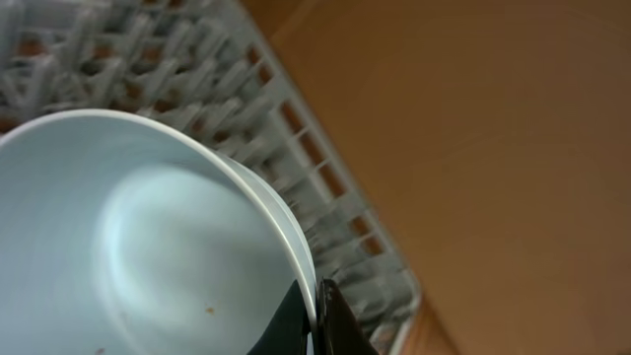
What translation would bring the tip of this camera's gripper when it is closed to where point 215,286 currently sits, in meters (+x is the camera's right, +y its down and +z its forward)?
(-0.041, 0.012, 0.041)

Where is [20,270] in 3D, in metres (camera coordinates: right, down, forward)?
(-0.097, 0.031, 0.106)

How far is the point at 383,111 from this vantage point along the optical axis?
22.53 inches

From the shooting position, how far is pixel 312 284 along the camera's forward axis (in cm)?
8.4

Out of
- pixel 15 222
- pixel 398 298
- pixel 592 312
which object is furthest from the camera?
pixel 592 312

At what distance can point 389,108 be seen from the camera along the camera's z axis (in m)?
0.564

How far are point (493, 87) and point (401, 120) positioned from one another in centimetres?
14.7

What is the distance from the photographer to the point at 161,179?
12.4cm

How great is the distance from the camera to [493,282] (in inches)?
21.32

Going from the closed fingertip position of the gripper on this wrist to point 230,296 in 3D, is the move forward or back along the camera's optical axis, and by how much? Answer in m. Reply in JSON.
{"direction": "forward", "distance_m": 0.040}

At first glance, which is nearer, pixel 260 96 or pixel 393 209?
pixel 260 96

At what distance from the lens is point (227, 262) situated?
0.437 ft

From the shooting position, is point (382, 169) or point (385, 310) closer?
point (385, 310)

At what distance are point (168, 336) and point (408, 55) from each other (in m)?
0.531

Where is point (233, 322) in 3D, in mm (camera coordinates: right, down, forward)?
(-33, 62, 135)

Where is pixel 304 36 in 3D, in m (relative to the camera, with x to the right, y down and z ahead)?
(-0.015, -0.269, 0.612)

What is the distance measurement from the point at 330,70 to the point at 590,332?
23.59 inches

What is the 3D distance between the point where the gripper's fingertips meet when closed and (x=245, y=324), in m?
0.055

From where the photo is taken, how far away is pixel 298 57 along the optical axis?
2.054 feet

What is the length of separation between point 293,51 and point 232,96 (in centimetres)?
23.0

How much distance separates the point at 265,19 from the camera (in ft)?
2.016

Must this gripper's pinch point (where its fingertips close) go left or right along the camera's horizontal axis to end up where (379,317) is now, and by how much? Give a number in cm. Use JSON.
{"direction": "right", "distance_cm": 8.9}

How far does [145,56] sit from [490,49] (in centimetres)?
47.9

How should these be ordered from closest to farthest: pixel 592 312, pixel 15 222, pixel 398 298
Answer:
pixel 15 222
pixel 398 298
pixel 592 312

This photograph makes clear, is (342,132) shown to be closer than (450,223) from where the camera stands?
No

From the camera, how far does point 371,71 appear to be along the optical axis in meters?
0.567

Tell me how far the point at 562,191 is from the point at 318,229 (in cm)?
36.3
